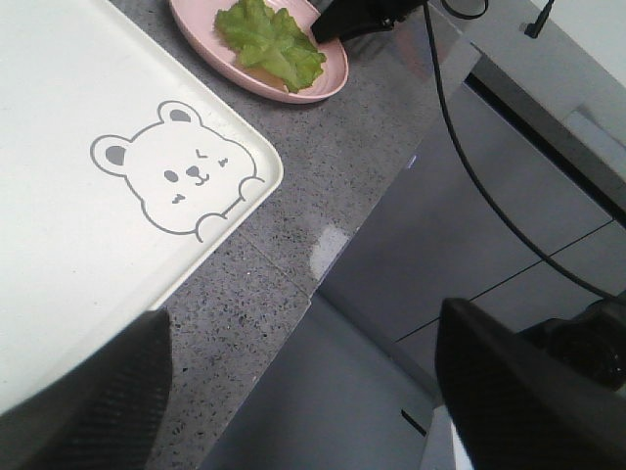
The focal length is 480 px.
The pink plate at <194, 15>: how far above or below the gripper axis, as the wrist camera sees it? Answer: 77 mm up
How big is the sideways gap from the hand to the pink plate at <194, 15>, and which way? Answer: 95 mm to the left
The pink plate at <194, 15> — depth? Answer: About 460 mm
